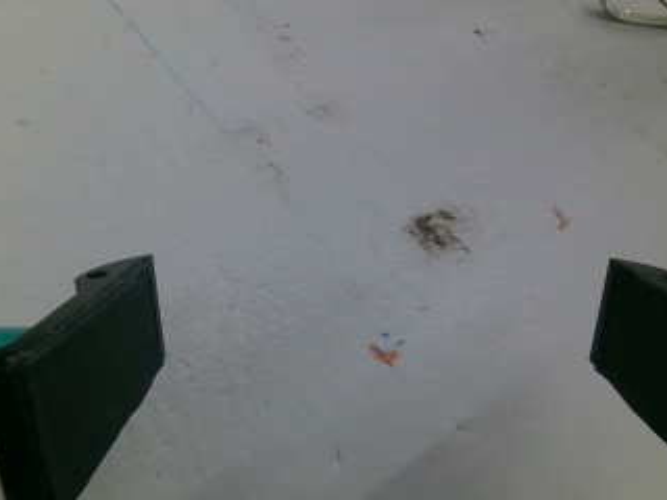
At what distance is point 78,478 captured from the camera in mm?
61

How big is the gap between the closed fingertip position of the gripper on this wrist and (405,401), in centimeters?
4.0

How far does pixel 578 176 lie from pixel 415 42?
0.362 ft

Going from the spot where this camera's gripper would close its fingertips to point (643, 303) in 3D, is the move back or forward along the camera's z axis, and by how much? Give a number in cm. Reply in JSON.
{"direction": "back", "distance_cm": 3.0}

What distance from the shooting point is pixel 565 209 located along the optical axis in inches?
7.34

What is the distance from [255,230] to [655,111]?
0.757ft

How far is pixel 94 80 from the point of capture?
18.4 centimetres

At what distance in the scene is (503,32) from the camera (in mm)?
267

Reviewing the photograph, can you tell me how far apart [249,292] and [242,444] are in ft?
0.146

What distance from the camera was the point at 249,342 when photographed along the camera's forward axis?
0.131 metres

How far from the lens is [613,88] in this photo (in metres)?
0.250

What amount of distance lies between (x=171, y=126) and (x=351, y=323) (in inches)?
4.14

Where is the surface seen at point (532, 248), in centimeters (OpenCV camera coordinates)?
(7.5, 0.0, 17.1)

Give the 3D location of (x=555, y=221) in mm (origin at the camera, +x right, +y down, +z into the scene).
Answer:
(89, -11, 181)

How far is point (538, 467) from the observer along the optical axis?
0.407ft

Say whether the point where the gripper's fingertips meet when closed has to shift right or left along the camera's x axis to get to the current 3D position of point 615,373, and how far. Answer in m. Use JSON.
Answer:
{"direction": "right", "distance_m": 0.048}

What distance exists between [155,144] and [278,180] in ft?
0.158

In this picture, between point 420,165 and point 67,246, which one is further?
point 420,165

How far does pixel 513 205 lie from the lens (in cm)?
18.3

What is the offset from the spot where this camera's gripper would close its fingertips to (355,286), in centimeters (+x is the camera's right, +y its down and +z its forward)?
(-0.2, 0.4, 3.5)

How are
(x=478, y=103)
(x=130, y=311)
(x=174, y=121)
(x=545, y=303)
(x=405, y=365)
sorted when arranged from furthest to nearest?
(x=478, y=103) > (x=174, y=121) > (x=545, y=303) > (x=405, y=365) > (x=130, y=311)

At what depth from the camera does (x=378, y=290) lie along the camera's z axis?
149 millimetres

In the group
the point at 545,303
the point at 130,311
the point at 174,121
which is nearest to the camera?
the point at 130,311

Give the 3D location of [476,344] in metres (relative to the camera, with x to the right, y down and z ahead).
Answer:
(0.045, 0.030, 0.143)

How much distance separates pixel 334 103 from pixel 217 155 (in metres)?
0.061

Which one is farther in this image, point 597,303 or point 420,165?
point 420,165
